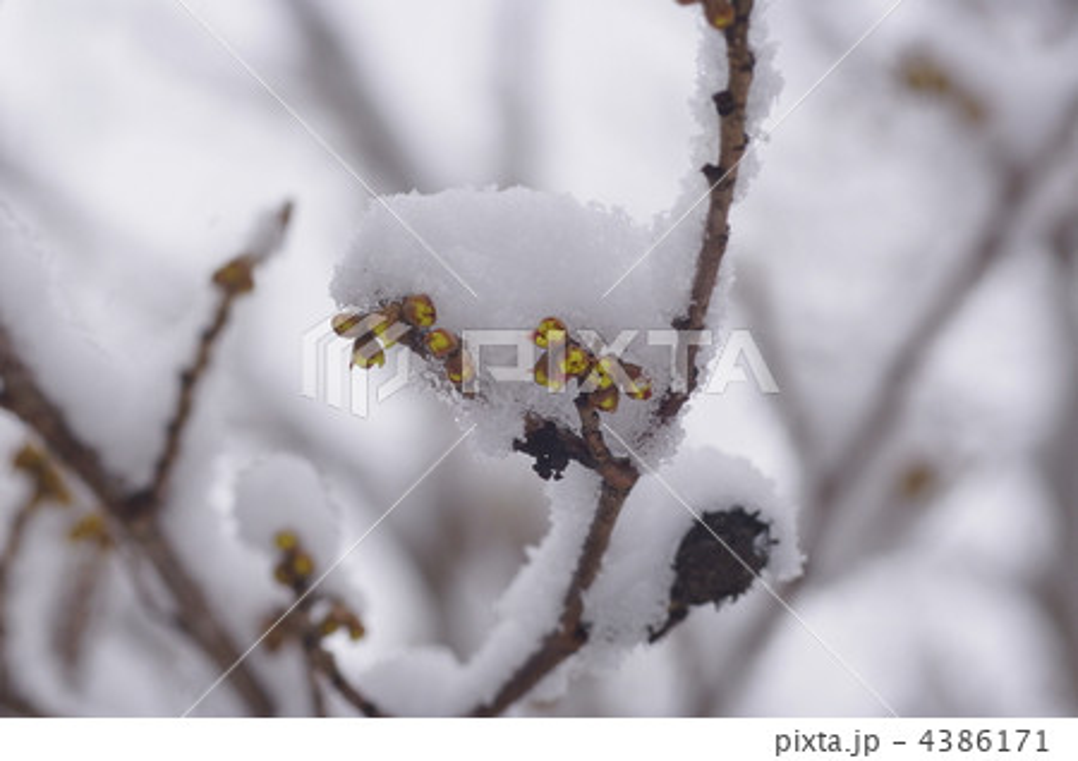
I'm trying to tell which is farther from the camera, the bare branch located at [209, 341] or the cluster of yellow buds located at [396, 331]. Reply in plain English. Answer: That would be the bare branch.
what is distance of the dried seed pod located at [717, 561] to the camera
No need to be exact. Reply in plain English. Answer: It's roughly 20 centimeters from the lens.
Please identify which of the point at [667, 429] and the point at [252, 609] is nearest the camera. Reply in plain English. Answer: Going with the point at [667, 429].
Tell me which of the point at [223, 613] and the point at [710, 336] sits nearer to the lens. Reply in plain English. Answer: The point at [710, 336] is closer.
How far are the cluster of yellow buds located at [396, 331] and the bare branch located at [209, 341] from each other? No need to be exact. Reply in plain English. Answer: About 5 centimeters apart.
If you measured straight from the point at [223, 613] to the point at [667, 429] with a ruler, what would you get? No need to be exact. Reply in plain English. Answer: That's roughly 9 centimeters.
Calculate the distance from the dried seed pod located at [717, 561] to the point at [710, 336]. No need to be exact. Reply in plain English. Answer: About 3 centimeters, straight-line.
